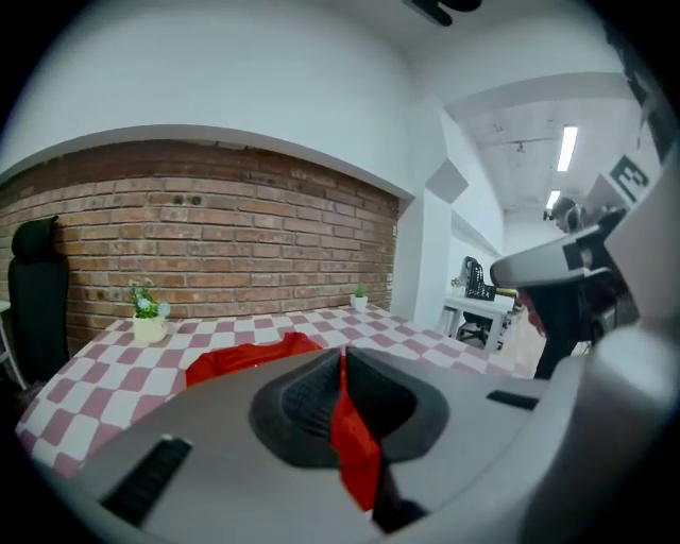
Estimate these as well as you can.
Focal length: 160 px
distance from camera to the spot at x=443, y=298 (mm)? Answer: About 1096 mm
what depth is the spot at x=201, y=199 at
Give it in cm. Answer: About 44.7 cm
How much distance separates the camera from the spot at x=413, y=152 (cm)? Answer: About 83.8 cm
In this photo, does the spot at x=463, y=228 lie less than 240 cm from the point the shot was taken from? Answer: Yes
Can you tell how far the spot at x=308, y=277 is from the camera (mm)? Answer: About 727 mm
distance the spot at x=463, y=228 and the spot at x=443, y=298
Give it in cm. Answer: About 104.9 cm
